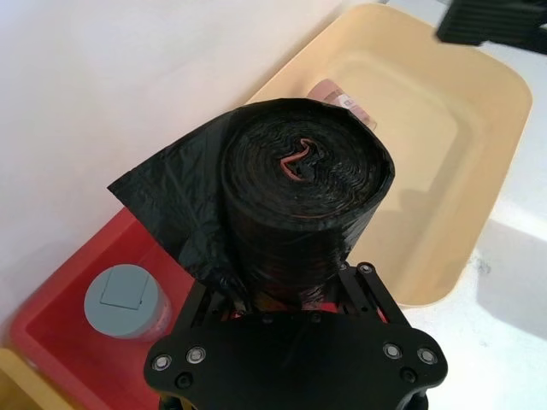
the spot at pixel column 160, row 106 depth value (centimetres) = 25.6
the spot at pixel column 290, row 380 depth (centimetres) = 9.8
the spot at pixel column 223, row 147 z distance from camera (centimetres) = 10.5
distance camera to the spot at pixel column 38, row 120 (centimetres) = 17.4
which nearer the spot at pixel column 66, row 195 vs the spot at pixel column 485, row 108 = spot at pixel column 66, row 195
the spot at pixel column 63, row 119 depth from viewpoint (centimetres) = 18.7
